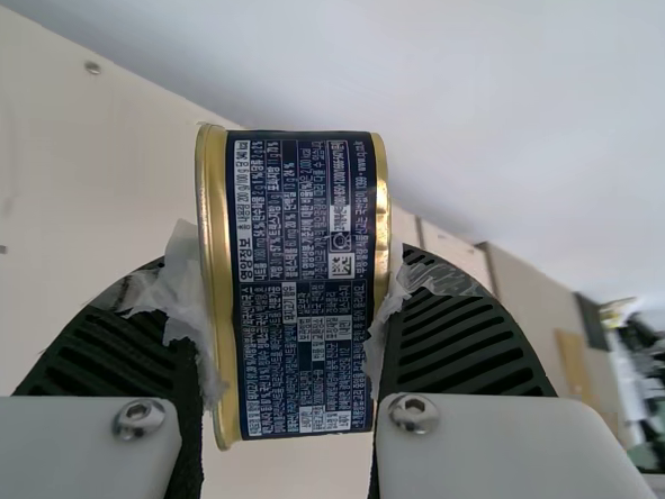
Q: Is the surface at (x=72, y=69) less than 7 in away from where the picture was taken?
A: nope
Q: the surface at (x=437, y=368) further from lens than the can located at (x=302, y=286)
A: nope
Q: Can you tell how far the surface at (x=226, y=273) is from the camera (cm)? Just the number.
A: 10.6
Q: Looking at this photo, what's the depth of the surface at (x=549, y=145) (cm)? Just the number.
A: 69.5
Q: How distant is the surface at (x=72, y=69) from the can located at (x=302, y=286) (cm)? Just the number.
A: 43.3
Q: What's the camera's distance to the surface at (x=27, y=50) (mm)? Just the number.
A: 390
